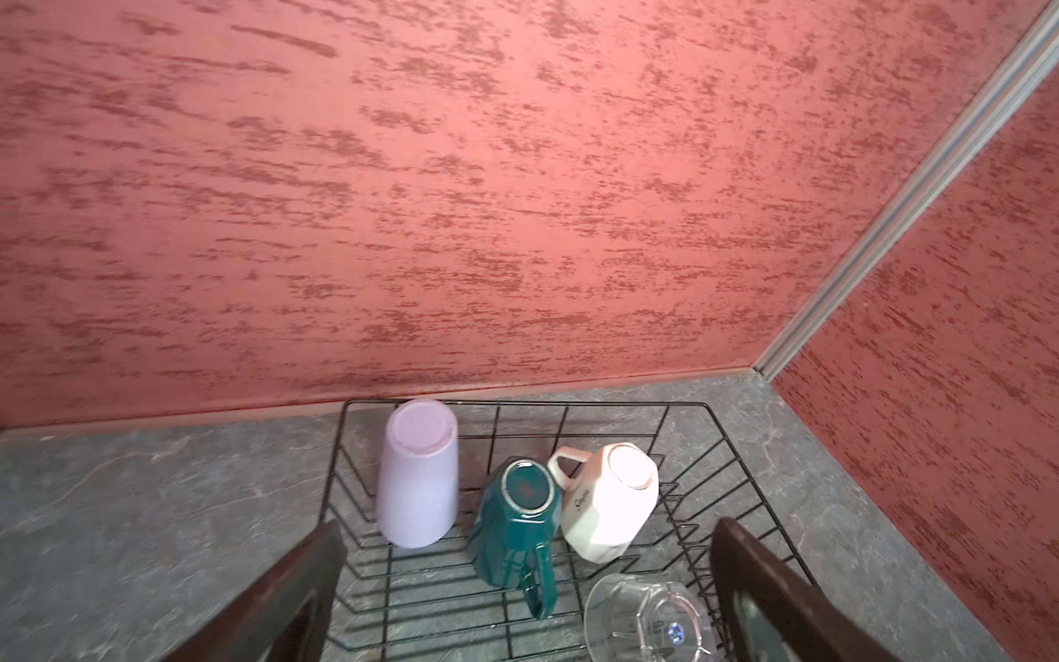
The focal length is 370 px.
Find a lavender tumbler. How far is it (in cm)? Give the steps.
Position in the image: (417, 502)
Edges: (417, 399), (417, 547)
Size in the image = 547 − 399 = 148 px
Actual size ≈ 14.4 cm
Depth = focal length × actual size / size in the image = 370 × 14.4 / 148 = 36.0 cm
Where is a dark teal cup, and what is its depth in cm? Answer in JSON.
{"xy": [509, 545], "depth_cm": 32.3}
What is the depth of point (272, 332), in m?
0.42
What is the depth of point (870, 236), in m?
0.63
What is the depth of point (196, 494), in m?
0.39
